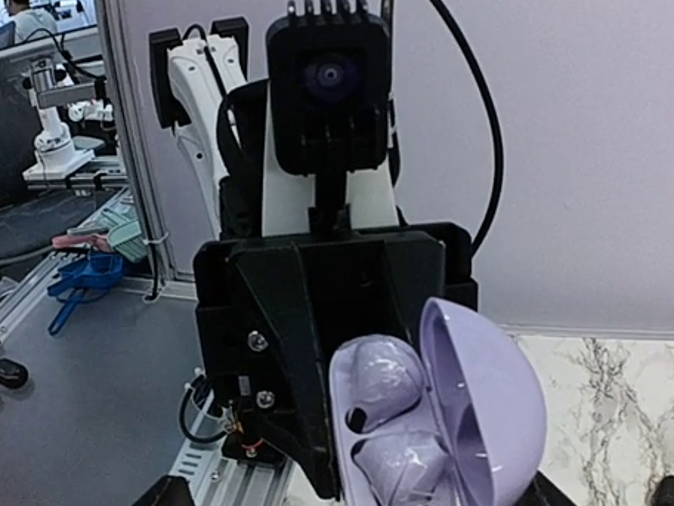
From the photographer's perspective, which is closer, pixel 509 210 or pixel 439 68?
pixel 439 68

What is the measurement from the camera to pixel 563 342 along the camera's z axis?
2.033 ft

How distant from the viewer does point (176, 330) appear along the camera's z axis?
0.68m

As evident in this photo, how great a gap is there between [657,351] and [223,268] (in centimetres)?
63.7

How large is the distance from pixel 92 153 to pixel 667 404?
1.36 m

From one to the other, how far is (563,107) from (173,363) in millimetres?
576

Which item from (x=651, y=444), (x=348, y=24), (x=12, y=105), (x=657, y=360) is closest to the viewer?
(x=348, y=24)

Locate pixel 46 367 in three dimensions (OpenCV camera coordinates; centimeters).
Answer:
(-40.3, 15.9, 61.8)

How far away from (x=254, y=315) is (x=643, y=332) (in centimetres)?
73.3

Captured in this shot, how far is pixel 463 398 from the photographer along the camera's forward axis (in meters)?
0.09

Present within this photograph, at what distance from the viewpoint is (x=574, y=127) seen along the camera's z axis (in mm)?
549

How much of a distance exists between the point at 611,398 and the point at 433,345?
54.9cm

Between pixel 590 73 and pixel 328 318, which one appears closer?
pixel 328 318

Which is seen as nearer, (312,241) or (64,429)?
(312,241)

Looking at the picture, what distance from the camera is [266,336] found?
0.460 ft

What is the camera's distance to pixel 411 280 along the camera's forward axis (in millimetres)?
149

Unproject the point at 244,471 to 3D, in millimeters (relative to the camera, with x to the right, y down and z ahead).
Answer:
(-96, 225, 490)

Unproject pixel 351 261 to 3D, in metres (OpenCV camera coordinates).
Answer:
(0.005, 0.003, 0.166)

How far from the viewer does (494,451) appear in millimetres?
78

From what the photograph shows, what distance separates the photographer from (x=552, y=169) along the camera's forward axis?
583 mm

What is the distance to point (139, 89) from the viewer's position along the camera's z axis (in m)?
0.63

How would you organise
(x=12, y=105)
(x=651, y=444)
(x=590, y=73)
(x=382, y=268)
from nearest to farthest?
(x=382, y=268) < (x=651, y=444) < (x=590, y=73) < (x=12, y=105)

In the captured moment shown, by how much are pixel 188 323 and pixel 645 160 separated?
0.65 m
